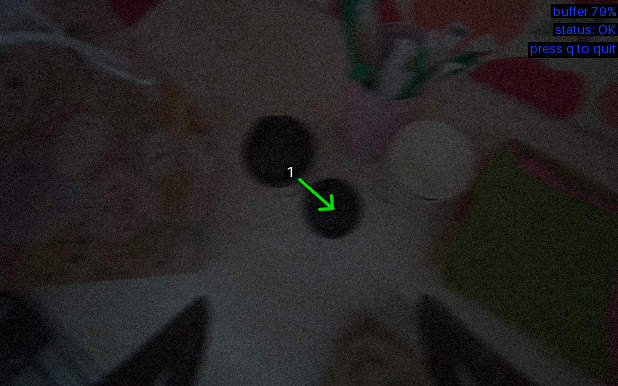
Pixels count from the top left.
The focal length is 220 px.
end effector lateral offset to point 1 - Right: 3 centimetres
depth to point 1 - 33 centimetres
